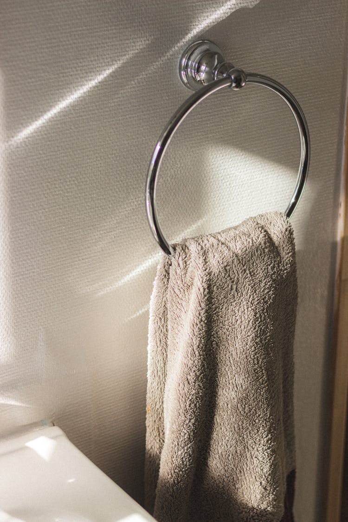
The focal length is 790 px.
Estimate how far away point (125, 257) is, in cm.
68.5
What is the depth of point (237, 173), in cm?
71.8
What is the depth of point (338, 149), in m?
0.778
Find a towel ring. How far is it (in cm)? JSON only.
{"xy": [206, 82], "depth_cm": 64.8}
